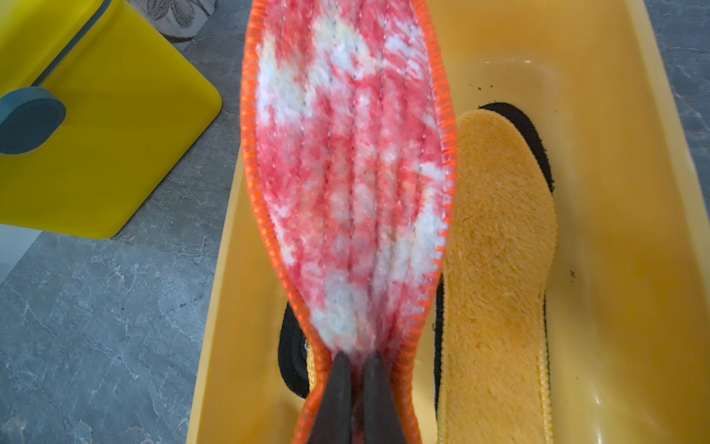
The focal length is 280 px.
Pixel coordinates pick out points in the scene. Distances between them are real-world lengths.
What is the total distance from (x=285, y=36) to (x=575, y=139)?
0.689ft

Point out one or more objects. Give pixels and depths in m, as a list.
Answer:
- mottled insole [350,164]: 0.087 m
- storage box [621,185]: 0.161 m
- bench [78,337]: 0.295 m

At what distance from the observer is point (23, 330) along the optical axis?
320mm

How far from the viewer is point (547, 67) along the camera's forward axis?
0.212 m

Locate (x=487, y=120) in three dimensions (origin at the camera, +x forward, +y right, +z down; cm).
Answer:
(20.3, 9.7, -7.0)

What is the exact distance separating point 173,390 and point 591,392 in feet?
1.020

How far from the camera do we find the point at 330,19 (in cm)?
8.6

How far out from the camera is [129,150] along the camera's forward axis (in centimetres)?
26.6

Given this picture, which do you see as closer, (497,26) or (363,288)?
(363,288)

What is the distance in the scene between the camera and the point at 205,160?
12.02 inches

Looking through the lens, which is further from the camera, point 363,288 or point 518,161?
point 518,161

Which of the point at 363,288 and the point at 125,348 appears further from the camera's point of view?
the point at 125,348

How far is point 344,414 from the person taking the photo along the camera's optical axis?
70 mm

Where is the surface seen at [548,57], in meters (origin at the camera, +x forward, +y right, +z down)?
(0.209, 0.147, -0.116)

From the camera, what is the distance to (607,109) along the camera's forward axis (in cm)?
17.1

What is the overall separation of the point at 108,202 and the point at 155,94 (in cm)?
11.7

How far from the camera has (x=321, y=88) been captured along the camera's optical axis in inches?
3.44

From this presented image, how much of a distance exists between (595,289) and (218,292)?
23.4 cm
